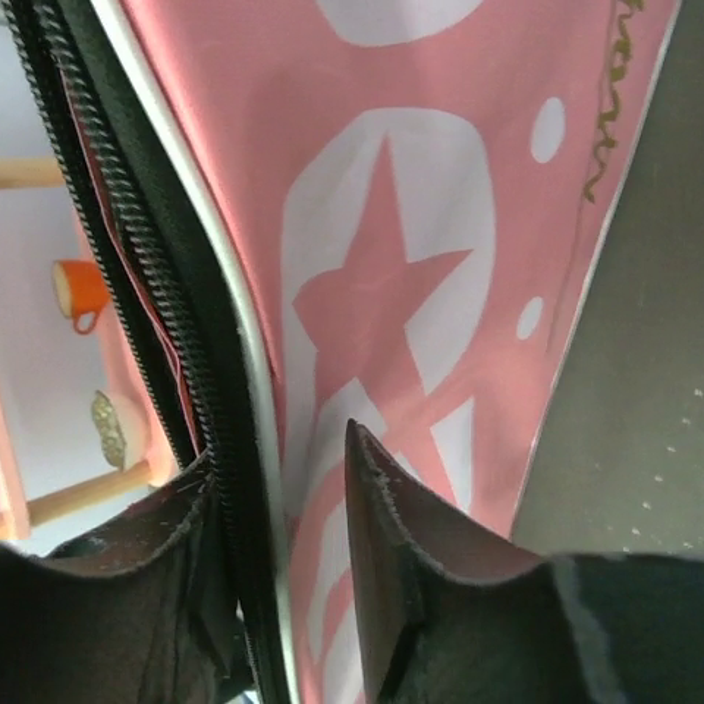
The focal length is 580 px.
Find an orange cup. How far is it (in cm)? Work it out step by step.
Location: (82, 294)
Endpoints: (70, 260), (93, 328)
Size in pixels = √((93 − 70)² + (328 − 260)²) = 72 px
Physical size ≈ 8.1 cm
Distance from the camera = focal length × physical size ÷ size in pixels = 580 × 8.1 ÷ 72 = 65.2 cm
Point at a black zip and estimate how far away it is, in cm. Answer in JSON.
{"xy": [181, 275], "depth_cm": 10.4}
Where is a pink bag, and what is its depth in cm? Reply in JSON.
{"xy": [405, 165], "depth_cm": 15.2}
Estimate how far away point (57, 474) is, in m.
0.81
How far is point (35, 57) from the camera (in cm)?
9.9
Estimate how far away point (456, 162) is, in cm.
16.5
